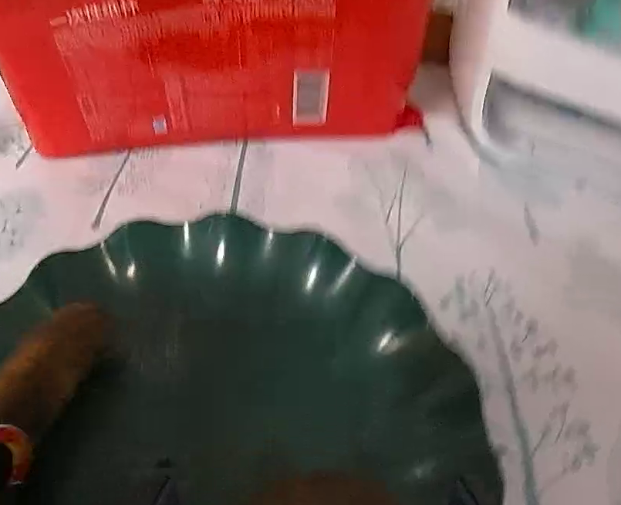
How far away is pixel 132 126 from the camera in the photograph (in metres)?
0.298

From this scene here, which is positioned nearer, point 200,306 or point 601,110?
point 200,306

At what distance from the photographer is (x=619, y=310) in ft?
0.762

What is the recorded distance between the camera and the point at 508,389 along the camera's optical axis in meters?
0.195

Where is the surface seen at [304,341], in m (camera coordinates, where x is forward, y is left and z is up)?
(0.198, 0.003, -0.038)

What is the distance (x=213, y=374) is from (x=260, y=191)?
131 mm

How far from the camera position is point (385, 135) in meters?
0.331

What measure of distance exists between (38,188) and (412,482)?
0.300 metres

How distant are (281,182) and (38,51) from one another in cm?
17.7

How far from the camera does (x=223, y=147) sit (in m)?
0.318

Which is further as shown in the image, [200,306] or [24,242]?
[24,242]

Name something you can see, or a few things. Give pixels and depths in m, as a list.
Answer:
- banana (43, 367): 0.159 m
- plate (275, 328): 0.202 m

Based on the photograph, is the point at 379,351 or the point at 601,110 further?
the point at 601,110

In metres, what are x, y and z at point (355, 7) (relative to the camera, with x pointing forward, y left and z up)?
(0.243, -0.024, 0.142)

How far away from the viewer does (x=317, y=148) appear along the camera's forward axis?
1.046 feet

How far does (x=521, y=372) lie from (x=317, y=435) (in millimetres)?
104

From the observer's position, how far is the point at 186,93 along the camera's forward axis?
0.284m

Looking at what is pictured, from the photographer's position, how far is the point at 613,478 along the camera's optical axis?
0.164m
